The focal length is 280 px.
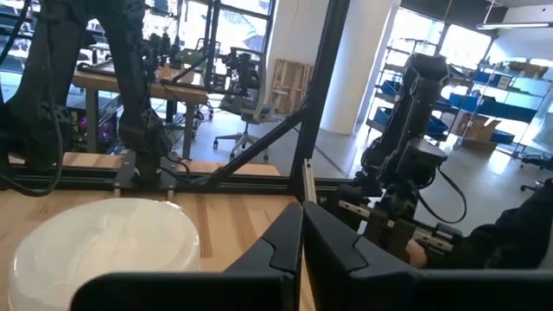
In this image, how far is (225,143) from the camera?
10.906 feet

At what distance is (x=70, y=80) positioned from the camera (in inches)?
14.96

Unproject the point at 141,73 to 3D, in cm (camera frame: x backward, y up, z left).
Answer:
(-51.6, 15.6, 25.4)

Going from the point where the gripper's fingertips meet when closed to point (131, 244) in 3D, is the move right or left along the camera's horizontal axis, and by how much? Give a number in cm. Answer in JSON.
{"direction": "left", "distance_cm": 10.1}

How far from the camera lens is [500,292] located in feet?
0.117

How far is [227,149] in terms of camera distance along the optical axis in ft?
10.377

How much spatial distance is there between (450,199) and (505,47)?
3.359 meters

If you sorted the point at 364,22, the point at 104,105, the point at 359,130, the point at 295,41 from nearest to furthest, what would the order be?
the point at 104,105, the point at 364,22, the point at 295,41, the point at 359,130

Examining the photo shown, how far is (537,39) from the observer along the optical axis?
441.0 centimetres

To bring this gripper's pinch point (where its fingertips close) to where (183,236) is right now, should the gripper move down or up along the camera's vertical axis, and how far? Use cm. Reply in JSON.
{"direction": "down", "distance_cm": 3.4}

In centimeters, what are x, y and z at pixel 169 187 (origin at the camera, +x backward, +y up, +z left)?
(-61.7, -6.5, 23.9)

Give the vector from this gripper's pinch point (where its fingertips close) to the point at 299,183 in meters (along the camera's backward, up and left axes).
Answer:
(-0.610, -0.046, -0.044)

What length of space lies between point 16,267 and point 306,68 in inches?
199.35

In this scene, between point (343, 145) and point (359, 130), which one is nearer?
point (343, 145)

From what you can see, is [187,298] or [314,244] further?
[314,244]

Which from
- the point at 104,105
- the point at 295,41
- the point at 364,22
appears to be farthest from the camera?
the point at 295,41

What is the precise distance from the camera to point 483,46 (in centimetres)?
477.7

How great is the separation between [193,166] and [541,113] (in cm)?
604.4

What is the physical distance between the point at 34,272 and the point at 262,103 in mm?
2749

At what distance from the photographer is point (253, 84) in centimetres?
186.2

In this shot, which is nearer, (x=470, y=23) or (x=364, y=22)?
(x=364, y=22)

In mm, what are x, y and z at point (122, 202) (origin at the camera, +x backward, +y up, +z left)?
(-208, -33, 117)

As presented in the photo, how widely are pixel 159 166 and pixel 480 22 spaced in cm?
595.7

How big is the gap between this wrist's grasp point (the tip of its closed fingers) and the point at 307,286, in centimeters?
39.4

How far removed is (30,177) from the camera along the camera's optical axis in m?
0.557

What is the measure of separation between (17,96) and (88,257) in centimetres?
32.0

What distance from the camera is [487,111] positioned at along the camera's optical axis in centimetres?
483.7
